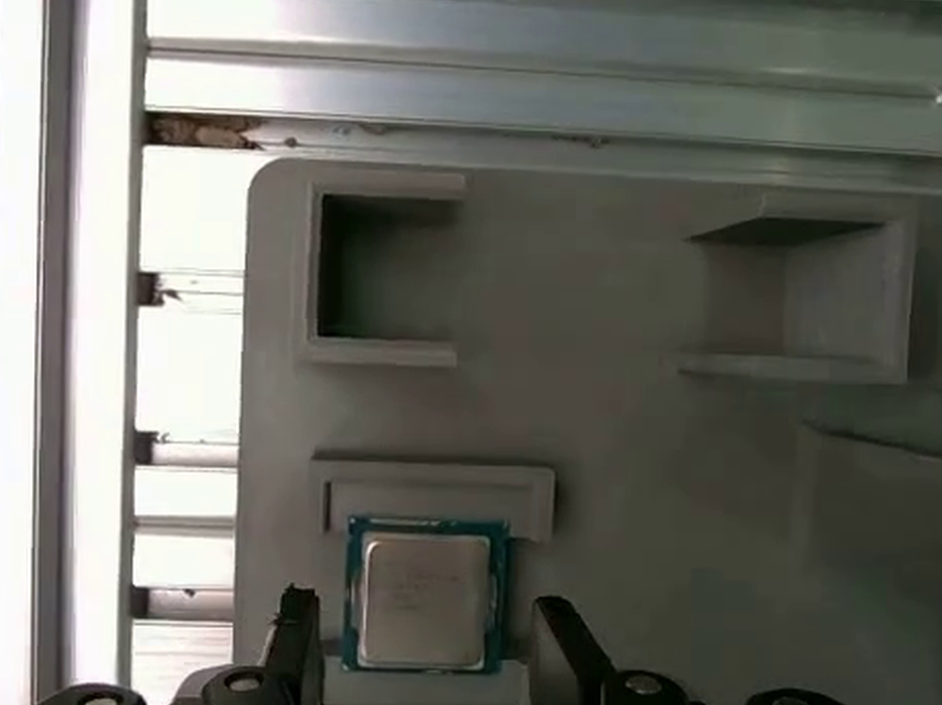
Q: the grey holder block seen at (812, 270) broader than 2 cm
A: Yes
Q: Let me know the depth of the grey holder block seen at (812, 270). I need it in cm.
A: 19.1
